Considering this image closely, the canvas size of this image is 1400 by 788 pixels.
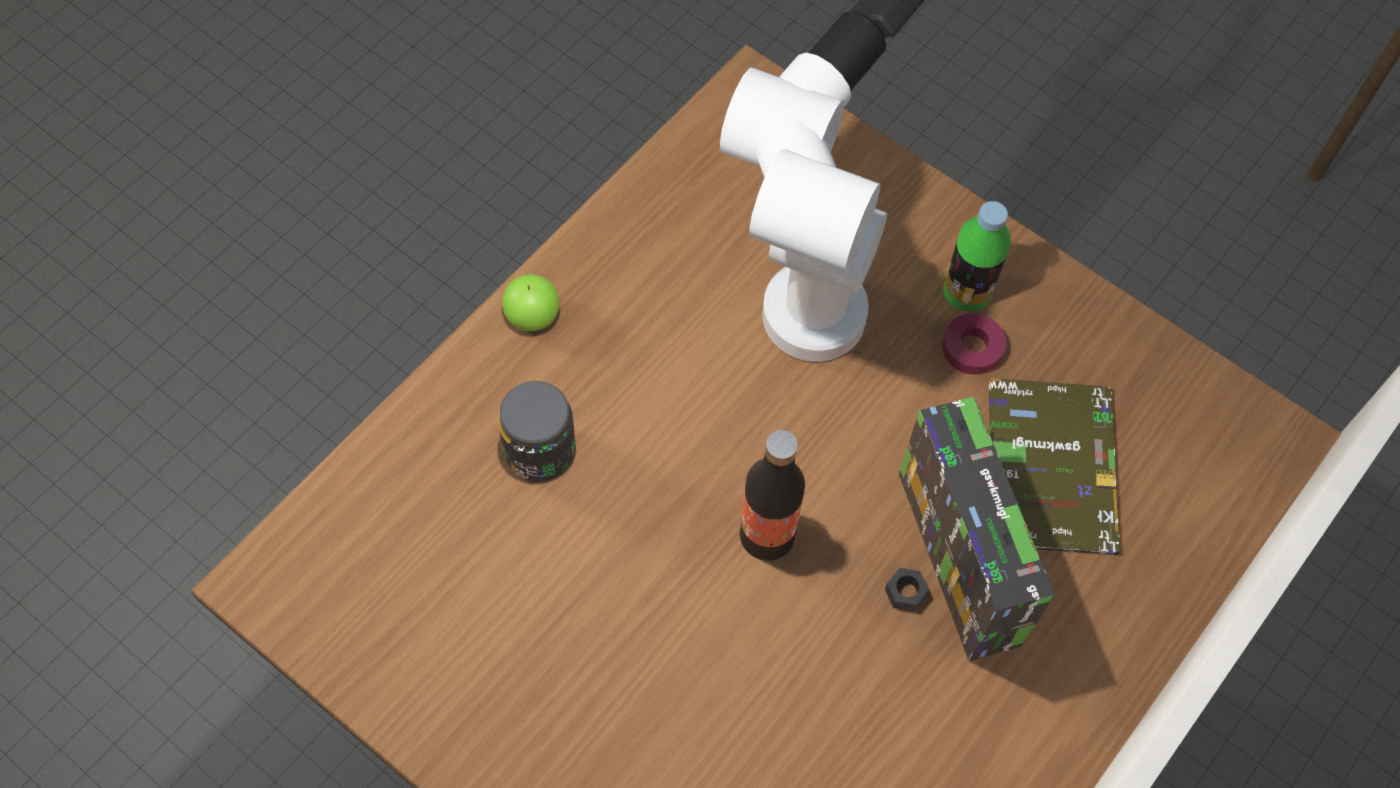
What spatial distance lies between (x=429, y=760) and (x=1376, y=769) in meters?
1.664

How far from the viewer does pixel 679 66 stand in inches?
125.75

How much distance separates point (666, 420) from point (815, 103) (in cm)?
41.1

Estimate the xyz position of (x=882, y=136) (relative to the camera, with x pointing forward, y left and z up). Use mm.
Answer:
(2011, -225, 317)

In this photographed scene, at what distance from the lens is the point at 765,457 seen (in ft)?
5.197

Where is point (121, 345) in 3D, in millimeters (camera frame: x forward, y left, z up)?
(2887, 1022, 86)

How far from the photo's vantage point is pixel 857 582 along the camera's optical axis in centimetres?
174.7

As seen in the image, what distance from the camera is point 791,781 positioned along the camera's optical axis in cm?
164.9

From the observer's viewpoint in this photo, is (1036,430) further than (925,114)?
No

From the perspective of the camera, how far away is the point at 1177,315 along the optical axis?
2967 millimetres

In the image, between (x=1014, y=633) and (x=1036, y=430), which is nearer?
(x=1014, y=633)

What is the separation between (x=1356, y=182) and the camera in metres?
3.108

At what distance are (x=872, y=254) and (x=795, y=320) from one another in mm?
143

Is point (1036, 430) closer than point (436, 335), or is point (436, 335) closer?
point (1036, 430)

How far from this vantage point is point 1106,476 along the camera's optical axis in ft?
5.907

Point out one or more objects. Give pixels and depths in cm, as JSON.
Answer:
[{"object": "jar", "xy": [537, 431], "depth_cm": 170.9}, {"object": "nut", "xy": [911, 579], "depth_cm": 173.8}]

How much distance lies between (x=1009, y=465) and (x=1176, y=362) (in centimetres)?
24.7

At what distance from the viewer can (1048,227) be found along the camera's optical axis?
304.6 cm
